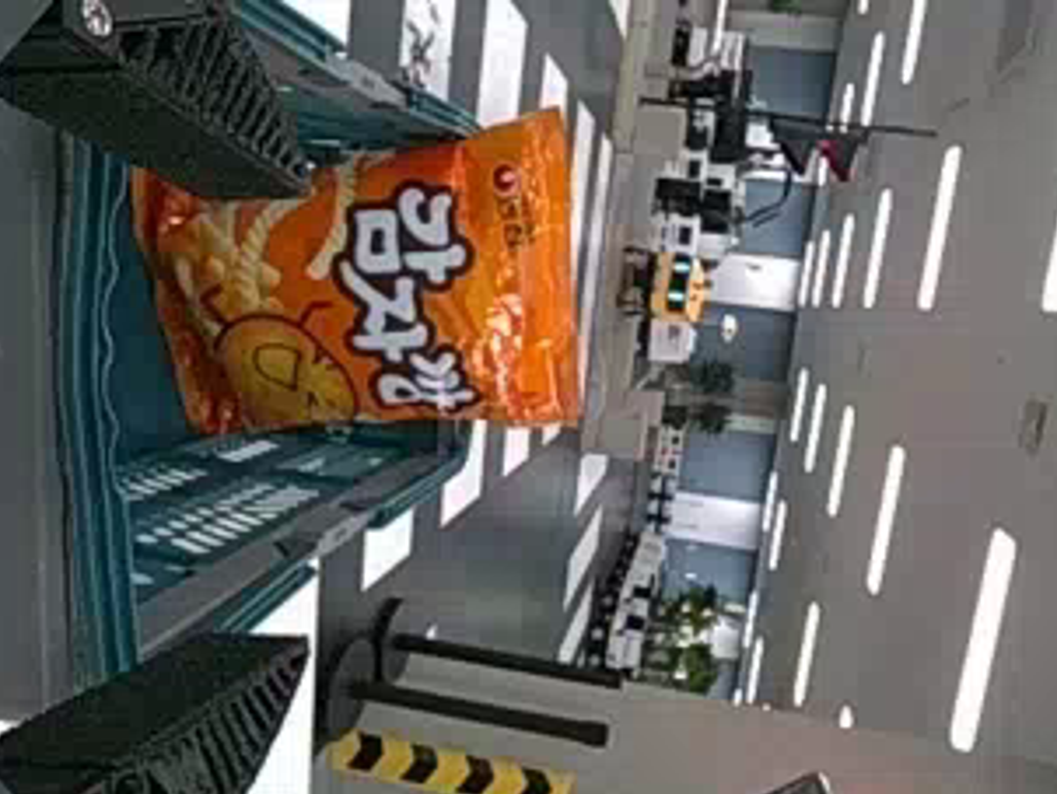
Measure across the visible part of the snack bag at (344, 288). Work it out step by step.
Actual size: about 21.7 cm
Endpoints: (160, 307), (567, 266)
Apparent size = sqrt((567 - 160)^2 + (307 - 266)^2) = 409 px
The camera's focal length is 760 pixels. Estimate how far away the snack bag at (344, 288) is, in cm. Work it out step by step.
Distance from the camera = focal length * actual size / apparent size = 760 * 21.7 / 409 = 40.3 cm
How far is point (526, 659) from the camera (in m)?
2.786
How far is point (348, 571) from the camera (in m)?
2.430
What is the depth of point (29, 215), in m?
0.175
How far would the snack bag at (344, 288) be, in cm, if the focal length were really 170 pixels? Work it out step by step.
Distance from the camera = focal length * actual size / apparent size = 170 * 21.7 / 409 = 9.0 cm
